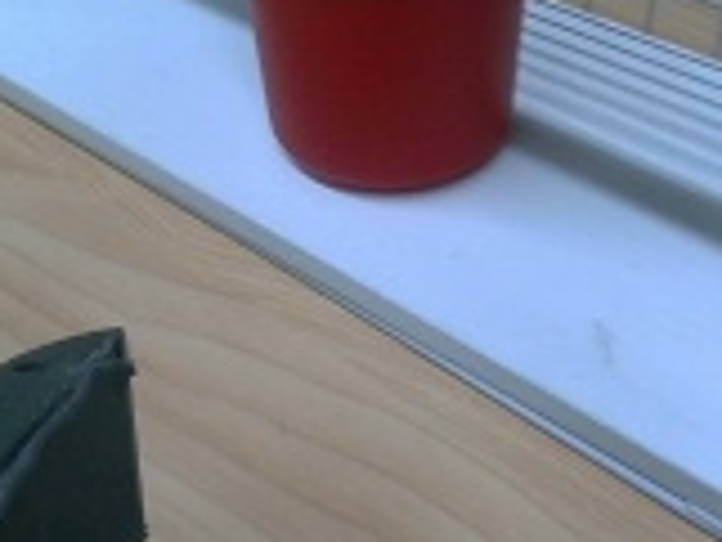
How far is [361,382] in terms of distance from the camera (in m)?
0.247

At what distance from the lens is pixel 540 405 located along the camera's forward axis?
230mm

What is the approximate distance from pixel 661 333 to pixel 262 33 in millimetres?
129

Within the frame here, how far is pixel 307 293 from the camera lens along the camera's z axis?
27.1 centimetres

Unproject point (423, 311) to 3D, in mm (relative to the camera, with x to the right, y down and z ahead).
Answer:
(16, 10, 246)

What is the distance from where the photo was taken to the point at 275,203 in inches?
11.01

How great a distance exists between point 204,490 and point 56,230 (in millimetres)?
107

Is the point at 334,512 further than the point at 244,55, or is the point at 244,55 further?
the point at 244,55

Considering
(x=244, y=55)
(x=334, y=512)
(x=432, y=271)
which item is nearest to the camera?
(x=334, y=512)

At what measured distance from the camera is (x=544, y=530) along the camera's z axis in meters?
0.213

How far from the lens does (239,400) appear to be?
244mm

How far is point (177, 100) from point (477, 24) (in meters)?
0.119

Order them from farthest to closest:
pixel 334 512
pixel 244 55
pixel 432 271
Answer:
pixel 244 55 > pixel 432 271 > pixel 334 512

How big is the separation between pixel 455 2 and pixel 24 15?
19.9cm

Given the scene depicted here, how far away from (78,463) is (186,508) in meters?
0.147

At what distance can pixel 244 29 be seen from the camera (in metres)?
0.352

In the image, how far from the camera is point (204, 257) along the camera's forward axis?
0.927 ft

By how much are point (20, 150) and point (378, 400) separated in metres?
0.158

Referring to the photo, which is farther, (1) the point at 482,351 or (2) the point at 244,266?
(2) the point at 244,266

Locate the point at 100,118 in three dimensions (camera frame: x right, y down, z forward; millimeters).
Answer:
(-81, -48, 316)

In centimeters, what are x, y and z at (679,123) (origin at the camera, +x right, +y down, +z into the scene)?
(9.9, -4.6, 29.8)

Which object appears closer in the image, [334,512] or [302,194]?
[334,512]

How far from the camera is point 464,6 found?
23.4cm
